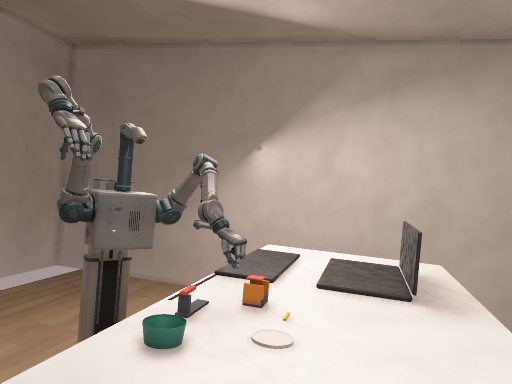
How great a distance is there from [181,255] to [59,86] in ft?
11.202

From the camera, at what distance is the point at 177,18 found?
379.8cm

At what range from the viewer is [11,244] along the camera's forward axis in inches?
166.80

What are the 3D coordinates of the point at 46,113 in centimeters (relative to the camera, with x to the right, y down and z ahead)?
(-234.0, -87.7, 454.1)

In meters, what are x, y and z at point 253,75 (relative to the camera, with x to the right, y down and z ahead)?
(-0.026, -1.219, 4.254)

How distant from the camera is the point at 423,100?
3.820 m

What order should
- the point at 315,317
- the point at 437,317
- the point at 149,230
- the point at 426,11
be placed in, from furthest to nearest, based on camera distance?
the point at 426,11
the point at 149,230
the point at 437,317
the point at 315,317

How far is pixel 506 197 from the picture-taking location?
3636mm

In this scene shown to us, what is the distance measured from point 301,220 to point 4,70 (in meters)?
3.280

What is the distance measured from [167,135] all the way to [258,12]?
5.538 feet

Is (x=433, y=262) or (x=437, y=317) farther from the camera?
(x=433, y=262)

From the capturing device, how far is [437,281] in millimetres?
2055

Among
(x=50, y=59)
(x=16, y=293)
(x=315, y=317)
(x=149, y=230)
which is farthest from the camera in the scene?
(x=50, y=59)

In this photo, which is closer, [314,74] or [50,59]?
[314,74]

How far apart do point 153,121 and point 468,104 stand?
3.204 meters

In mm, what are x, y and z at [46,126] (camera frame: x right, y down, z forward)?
(-2349, -734, 4557)

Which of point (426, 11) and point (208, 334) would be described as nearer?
point (208, 334)

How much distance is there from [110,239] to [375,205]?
285.5 centimetres

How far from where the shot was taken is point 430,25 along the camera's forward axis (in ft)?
11.456

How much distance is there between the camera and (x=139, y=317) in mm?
1179

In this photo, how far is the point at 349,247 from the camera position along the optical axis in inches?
157.13

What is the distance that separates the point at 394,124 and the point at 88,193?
3.069 metres

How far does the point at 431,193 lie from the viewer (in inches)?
149.54
